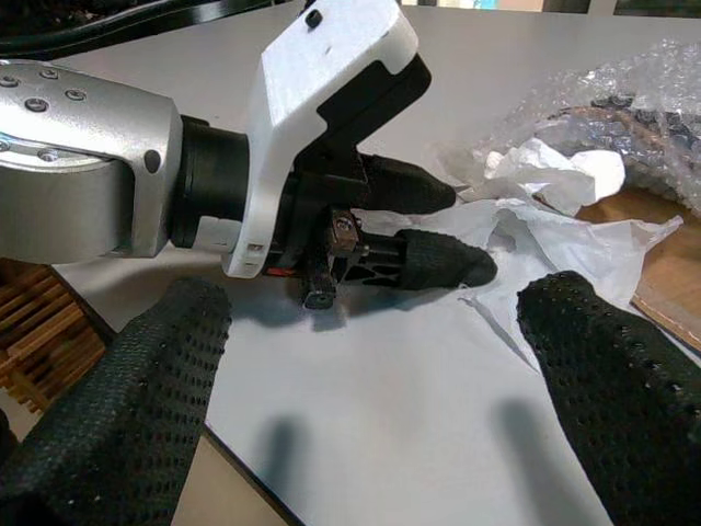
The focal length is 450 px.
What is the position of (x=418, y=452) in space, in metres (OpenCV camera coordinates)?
(0.021, 0.059, 0.134)

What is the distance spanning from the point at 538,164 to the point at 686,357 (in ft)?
0.502

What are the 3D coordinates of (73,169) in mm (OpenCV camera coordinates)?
(-73, -23, 117)

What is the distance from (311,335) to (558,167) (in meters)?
0.134

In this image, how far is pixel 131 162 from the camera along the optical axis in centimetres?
12.6

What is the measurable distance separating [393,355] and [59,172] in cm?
11.9

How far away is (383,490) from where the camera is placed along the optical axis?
0.126 meters

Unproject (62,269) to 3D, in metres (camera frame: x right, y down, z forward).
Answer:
(-0.142, 0.006, 0.220)

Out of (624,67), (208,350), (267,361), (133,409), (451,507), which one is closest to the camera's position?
(133,409)

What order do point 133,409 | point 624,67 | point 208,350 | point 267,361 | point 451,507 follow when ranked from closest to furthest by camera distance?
point 133,409 → point 208,350 → point 451,507 → point 267,361 → point 624,67

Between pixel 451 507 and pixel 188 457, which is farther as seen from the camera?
pixel 451 507

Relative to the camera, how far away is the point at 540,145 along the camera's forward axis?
20.4 centimetres

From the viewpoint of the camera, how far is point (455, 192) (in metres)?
0.223

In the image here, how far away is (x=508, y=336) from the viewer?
16.7 centimetres

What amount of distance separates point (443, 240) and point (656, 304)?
8.6 cm

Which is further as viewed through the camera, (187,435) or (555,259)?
(555,259)

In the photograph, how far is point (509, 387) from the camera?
0.492 feet

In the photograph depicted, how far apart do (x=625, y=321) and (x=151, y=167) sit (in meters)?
0.124

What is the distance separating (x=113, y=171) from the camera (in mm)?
124

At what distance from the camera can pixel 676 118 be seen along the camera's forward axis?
0.673 ft

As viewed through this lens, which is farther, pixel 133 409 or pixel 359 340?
pixel 359 340

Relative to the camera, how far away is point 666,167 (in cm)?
20.0

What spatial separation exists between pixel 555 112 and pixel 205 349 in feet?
0.747
